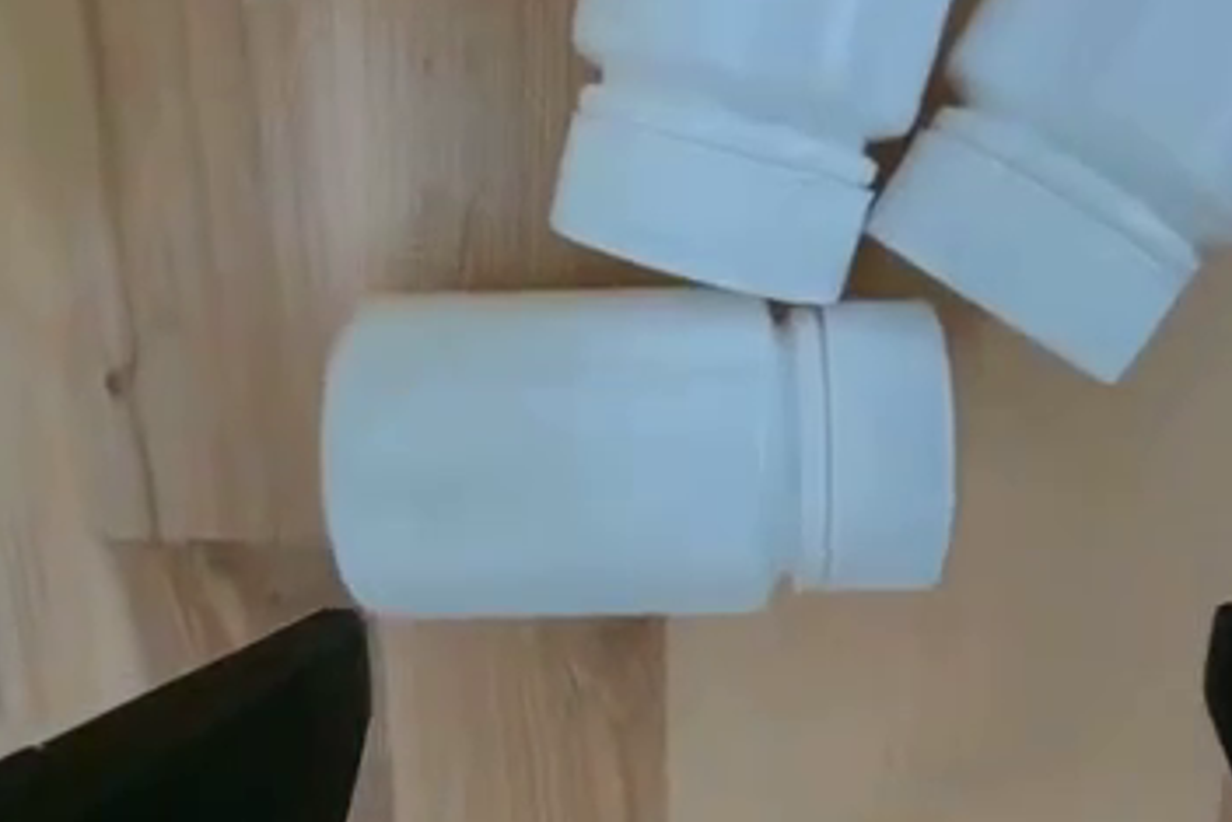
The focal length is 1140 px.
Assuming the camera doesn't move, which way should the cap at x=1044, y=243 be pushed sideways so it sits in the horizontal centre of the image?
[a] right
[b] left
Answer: b
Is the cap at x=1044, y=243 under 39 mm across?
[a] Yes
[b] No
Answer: a
